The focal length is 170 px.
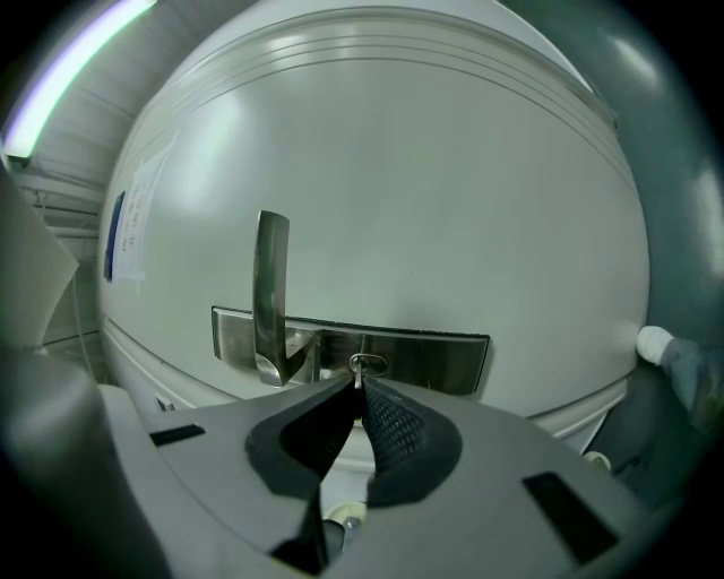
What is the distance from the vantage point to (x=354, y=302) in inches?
6.57

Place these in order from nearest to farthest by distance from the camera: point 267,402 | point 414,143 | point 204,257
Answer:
point 267,402
point 414,143
point 204,257

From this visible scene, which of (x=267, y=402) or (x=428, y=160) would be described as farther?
(x=428, y=160)

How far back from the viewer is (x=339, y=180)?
16.4 centimetres

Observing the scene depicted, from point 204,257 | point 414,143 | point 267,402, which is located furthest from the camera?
point 204,257

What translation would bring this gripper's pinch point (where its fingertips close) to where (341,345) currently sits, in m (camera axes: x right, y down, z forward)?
(-0.013, -0.003, 0.055)

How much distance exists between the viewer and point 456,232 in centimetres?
15.9

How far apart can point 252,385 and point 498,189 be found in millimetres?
385

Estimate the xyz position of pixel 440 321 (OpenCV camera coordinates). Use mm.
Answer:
(79, 28, 163)

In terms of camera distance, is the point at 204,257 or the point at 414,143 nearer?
the point at 414,143

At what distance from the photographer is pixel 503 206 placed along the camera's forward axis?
0.154m

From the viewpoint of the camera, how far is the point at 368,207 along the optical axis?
163 millimetres

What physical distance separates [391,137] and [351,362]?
25.7cm

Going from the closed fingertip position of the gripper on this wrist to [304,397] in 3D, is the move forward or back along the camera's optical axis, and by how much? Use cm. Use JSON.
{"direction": "back", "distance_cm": 3.1}

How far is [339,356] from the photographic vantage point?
0.532 feet

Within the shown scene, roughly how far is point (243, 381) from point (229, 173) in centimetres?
28.3

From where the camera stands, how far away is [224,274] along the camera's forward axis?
17.7cm

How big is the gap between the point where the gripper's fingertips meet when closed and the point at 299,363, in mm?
70

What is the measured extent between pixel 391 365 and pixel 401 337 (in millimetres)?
30

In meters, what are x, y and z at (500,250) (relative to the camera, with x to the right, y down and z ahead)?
(0.153, -0.048, 0.156)

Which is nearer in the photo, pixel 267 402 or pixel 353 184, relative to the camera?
pixel 267 402

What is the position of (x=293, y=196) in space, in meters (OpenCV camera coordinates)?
(-0.076, -0.109, 0.168)

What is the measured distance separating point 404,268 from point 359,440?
0.237 meters

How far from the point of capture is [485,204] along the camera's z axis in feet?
0.509

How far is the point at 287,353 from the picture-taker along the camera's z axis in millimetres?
140

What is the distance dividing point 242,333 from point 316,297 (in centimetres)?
9.9

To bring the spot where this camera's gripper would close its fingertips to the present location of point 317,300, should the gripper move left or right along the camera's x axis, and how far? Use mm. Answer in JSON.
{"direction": "left", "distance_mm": 38}
